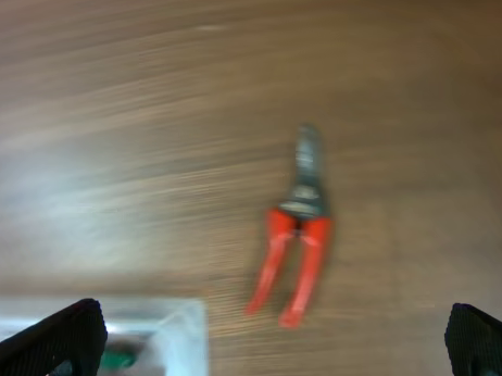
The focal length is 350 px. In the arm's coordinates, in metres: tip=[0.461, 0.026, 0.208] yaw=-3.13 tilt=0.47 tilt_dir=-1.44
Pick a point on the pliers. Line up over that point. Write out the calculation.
Pliers: at (298, 218)
Where the gripper would land: (291, 238)
Gap right in the picture ≈ 0.006 m
Gap up in the picture ≈ 0.017 m
Picture right, in the arm's axes = (cos(yaw), sin(yaw)) = (cos(-3.13), sin(-3.13)) = (-1.000, -0.012)
Picture up, in the arm's axes = (-sin(yaw), cos(yaw)) = (0.012, -1.000)
Move = gap right × picture right + gap up × picture up = 0.006 × (-1.000, -0.012) + 0.017 × (0.012, -1.000) = (-0.006, -0.017) m
New position = tip + move = (0.461, 0.026) + (-0.006, -0.017) = (0.455, 0.009) m
Length of the move = √((-0.006)² + (-0.017)²) = 0.018 m
Lined up to begin with (within 0.02 m)? 0.018 < 0.02, so yes
